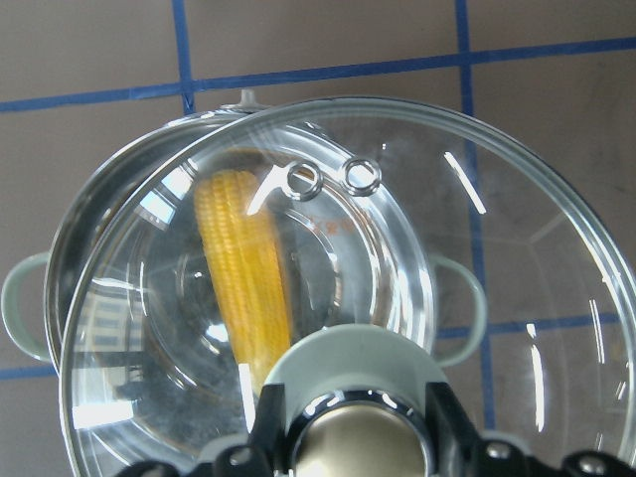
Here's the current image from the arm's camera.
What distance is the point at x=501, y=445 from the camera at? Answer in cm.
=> 11.0cm
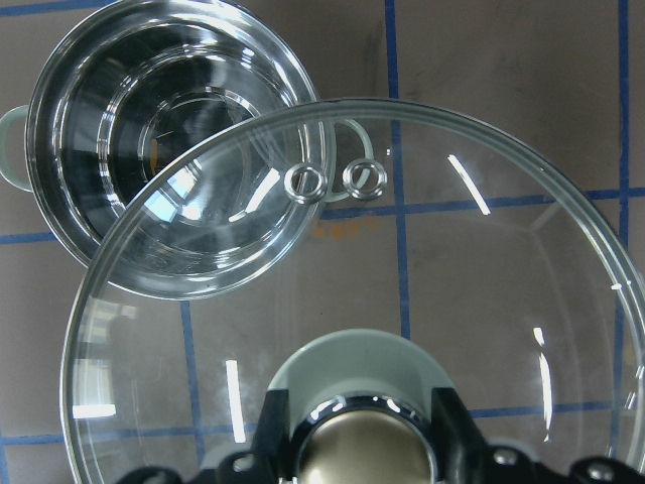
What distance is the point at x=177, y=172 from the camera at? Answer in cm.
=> 20.2cm
